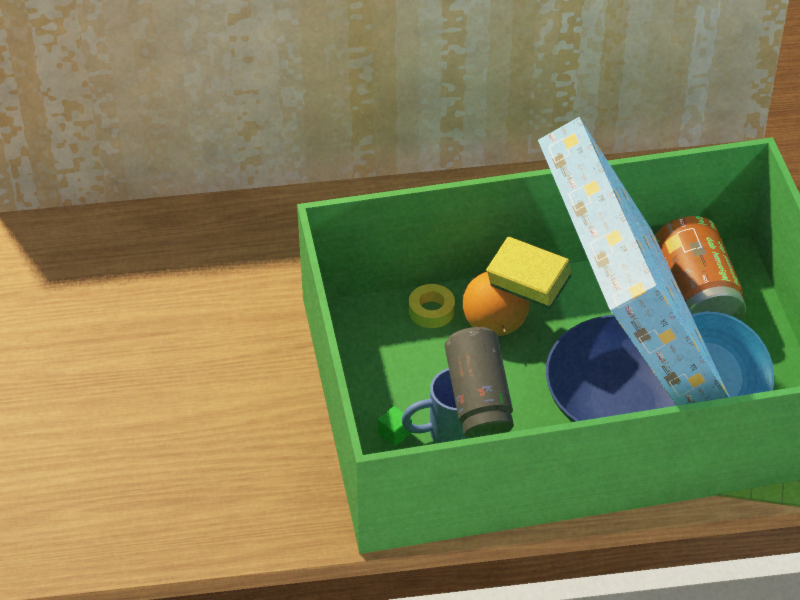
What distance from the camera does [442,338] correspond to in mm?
2471

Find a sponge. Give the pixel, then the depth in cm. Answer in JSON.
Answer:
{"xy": [529, 272], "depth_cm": 237.9}

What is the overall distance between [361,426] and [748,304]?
1.722 feet

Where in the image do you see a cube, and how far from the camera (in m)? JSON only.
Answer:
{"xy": [392, 426], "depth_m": 2.340}

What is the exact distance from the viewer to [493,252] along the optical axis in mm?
2514

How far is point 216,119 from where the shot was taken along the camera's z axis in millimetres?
2645

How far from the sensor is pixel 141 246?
258.4 centimetres

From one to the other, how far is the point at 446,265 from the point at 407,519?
16.24 inches

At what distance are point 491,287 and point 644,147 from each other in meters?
0.48

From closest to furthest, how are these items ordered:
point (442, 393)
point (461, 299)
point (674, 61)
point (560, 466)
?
point (560, 466) → point (442, 393) → point (461, 299) → point (674, 61)

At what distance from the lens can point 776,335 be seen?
97.36 inches

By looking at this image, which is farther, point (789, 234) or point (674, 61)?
point (674, 61)

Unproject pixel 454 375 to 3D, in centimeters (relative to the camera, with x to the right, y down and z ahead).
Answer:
(6.2, 8.6, 226.5)

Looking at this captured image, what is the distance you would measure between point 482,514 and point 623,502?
0.17 metres

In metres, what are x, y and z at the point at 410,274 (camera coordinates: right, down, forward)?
(0.013, -0.032, 2.514)

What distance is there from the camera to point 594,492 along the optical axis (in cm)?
225.8

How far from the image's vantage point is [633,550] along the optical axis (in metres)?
3.29

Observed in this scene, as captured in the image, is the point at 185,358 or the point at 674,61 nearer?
the point at 185,358

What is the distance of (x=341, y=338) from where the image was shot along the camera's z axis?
247.2 cm
